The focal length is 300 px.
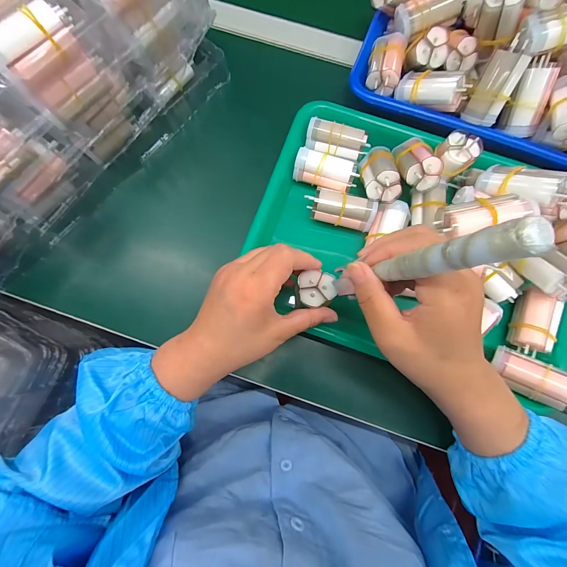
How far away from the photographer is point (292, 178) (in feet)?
1.080

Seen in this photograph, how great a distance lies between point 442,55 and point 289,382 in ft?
1.225

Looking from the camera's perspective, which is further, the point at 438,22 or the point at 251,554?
the point at 438,22

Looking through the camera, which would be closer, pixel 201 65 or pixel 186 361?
pixel 186 361

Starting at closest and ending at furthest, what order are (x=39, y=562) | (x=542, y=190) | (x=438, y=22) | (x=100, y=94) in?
(x=39, y=562), (x=542, y=190), (x=100, y=94), (x=438, y=22)

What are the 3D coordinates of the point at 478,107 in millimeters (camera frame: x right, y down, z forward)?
(200, -180, 300)

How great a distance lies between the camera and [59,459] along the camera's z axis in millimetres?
243

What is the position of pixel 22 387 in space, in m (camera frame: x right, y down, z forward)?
(-0.319, 0.127, 0.369)

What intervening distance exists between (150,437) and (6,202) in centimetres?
25.4

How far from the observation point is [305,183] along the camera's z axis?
33.2cm

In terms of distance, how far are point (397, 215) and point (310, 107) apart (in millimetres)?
155

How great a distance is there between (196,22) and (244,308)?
29.4cm

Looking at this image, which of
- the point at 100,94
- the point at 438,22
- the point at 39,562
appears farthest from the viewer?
the point at 438,22

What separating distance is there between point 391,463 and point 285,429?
0.544ft

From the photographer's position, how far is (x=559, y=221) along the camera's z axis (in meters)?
0.273

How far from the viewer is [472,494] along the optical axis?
0.804 feet

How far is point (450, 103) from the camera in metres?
0.295

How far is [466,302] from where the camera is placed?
17.5 cm

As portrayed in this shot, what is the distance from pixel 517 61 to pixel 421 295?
26.4cm

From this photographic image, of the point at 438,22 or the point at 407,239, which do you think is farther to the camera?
the point at 438,22

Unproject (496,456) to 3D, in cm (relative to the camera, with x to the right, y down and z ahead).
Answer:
(15.8, 12.9, 21.9)

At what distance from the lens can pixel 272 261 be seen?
231 mm

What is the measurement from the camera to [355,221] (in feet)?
1.015
